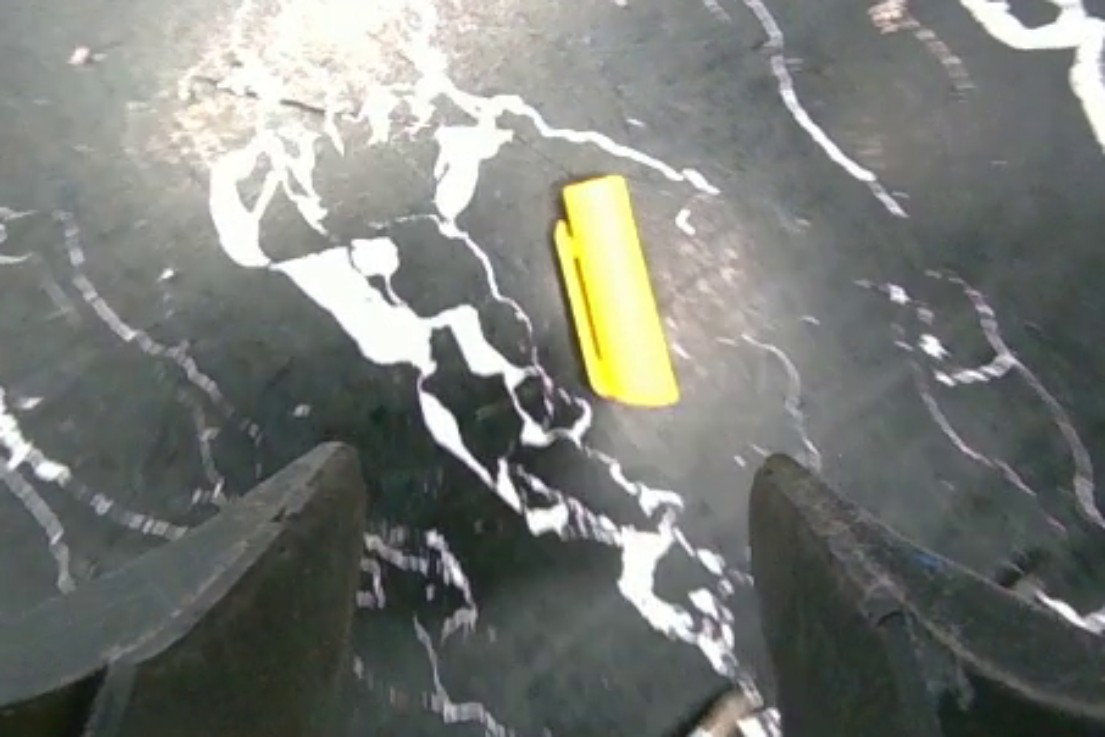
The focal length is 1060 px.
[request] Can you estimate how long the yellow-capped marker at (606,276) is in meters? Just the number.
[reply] 0.041
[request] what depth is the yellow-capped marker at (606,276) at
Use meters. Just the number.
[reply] 0.189
